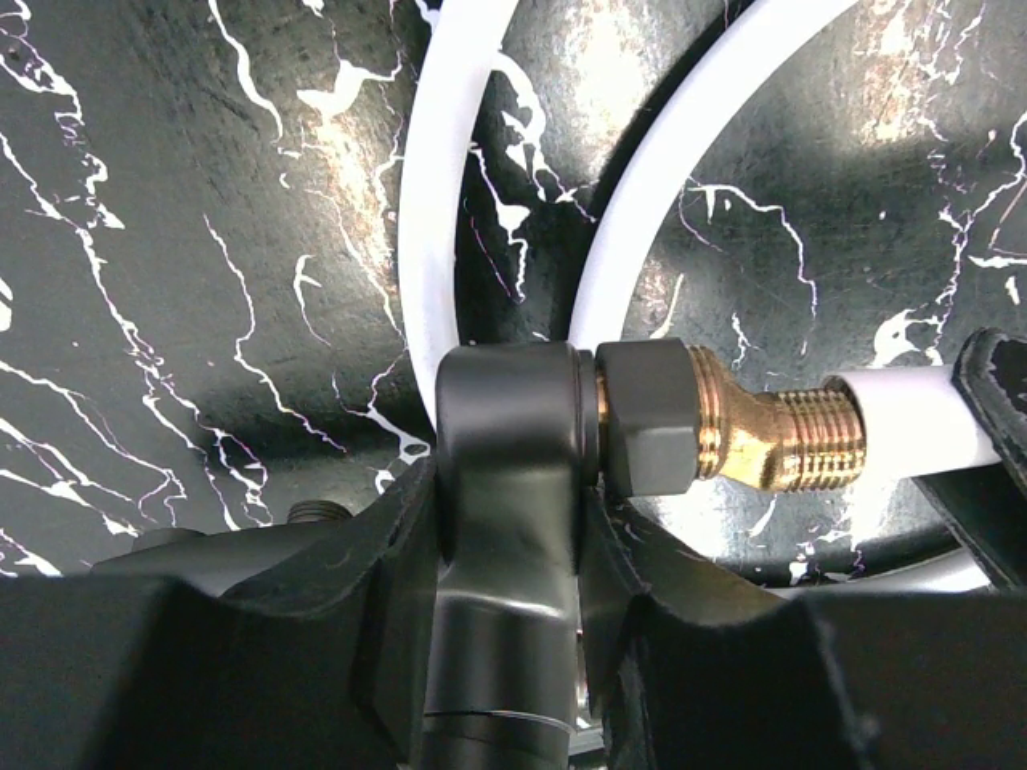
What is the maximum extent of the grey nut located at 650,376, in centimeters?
Somewhere around 2.7 cm.

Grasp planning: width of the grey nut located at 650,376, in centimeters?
1.5 cm, roughly.

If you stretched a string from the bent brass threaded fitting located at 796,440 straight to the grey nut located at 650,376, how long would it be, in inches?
Straight line: 1.2 in.

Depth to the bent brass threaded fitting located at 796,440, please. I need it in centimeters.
Maybe 11.3 cm.

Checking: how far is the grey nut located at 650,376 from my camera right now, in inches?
It's about 4.2 in away.

